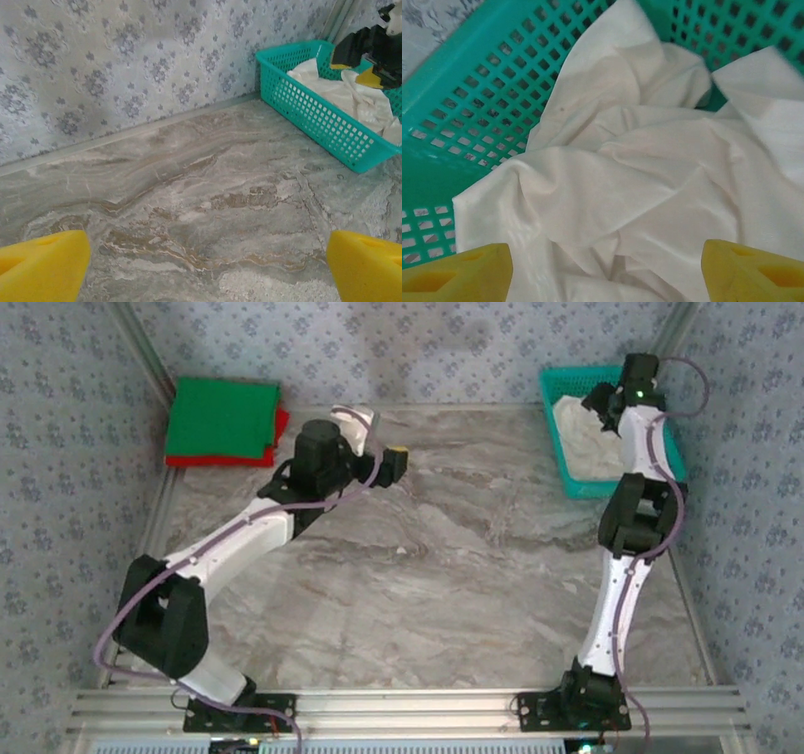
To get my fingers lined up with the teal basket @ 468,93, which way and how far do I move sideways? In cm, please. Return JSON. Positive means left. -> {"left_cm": 9.1}
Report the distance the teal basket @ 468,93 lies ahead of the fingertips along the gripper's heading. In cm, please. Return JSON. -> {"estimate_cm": 10.6}
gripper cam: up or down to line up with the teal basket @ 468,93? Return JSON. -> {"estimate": "up"}
